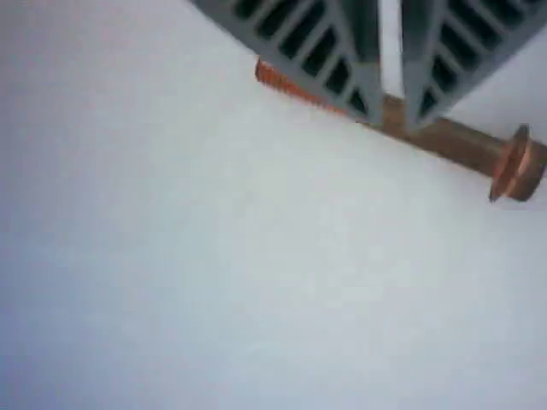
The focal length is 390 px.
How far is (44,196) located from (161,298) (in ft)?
0.306

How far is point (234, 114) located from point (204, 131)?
0.024 metres

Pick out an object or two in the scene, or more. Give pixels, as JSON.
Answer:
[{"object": "bolt", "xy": [453, 141]}]

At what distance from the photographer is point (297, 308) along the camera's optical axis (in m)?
0.224

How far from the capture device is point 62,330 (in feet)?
0.682

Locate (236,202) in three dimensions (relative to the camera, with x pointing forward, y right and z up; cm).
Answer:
(24.0, -2.3, 0.2)

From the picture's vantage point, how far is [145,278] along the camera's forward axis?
22.0 cm

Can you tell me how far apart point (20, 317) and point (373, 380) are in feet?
0.638

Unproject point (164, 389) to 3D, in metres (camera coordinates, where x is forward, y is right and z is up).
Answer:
(0.204, -0.057, -0.097)

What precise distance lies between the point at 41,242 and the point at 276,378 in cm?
15.3

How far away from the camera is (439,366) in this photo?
0.731 ft

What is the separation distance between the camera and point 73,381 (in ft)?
0.658

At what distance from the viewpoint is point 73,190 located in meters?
0.232

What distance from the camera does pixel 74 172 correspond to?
235 millimetres

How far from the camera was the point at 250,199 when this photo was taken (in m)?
0.242
